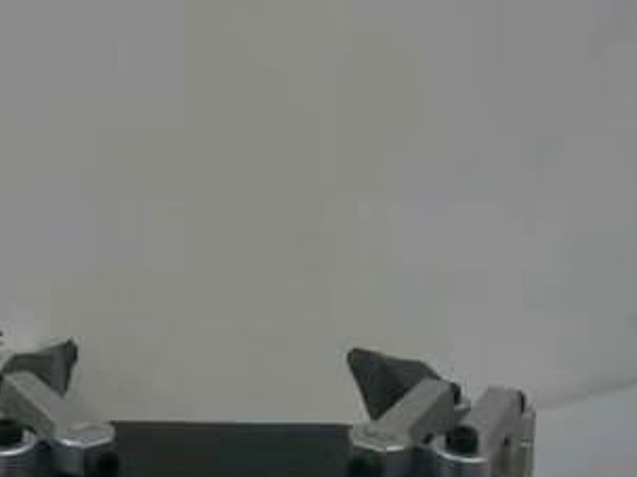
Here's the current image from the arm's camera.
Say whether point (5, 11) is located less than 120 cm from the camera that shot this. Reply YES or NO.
YES
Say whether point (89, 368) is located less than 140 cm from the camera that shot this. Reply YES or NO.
YES
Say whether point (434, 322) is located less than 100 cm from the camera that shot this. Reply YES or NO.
YES
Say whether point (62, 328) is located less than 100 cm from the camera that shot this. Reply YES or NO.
YES
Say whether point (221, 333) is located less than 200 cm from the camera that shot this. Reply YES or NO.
YES
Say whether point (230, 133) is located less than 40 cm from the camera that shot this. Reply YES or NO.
NO
